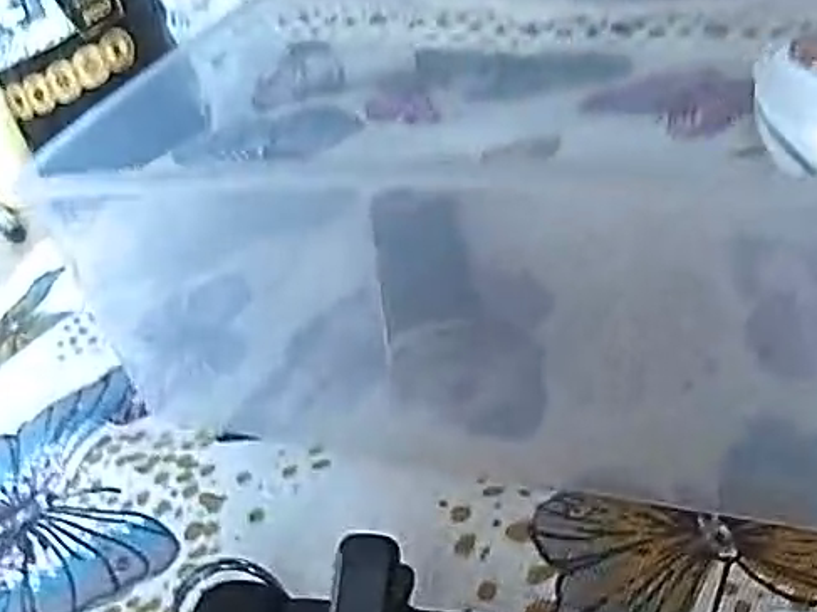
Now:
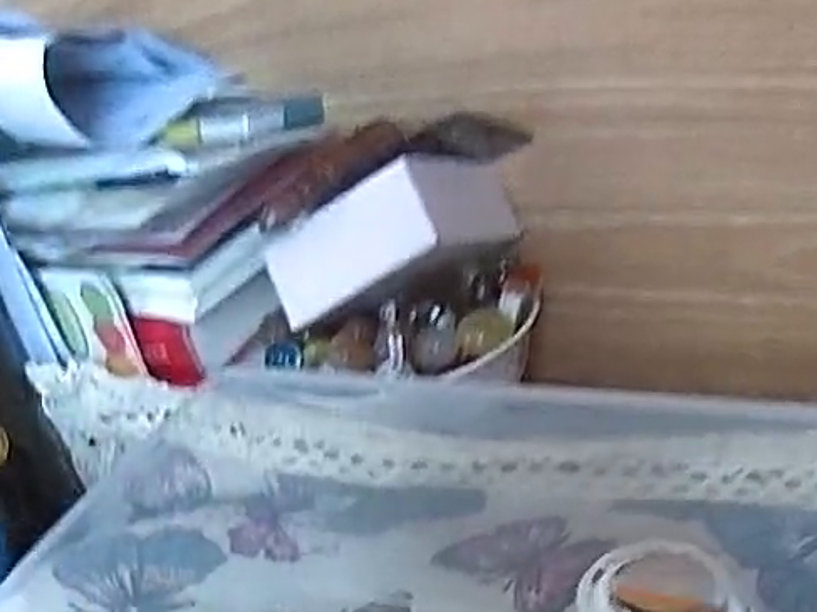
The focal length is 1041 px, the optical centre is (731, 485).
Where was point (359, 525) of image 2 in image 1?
[501, 94]
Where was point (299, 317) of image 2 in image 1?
out of view
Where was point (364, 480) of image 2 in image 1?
[507, 50]
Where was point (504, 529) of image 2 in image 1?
[652, 80]
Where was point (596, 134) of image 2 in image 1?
out of view
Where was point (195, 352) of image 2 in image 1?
out of view
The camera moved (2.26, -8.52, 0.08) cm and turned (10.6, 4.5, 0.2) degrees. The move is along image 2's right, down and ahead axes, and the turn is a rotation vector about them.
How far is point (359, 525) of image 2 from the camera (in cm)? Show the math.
Match in image 1: (501, 94)
Lens distortion: too large to triangulate
Depth ≈ 34.0 cm
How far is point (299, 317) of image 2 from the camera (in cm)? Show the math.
Match in image 1: out of view, so can't triangulate
Depth ≈ 35.1 cm
